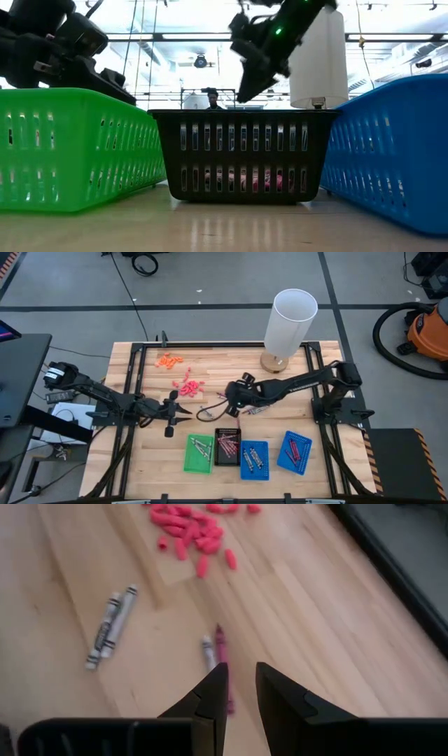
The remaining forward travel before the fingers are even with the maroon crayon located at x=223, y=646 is 122 mm.
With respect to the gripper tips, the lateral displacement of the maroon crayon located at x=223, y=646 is 10 mm to the left.
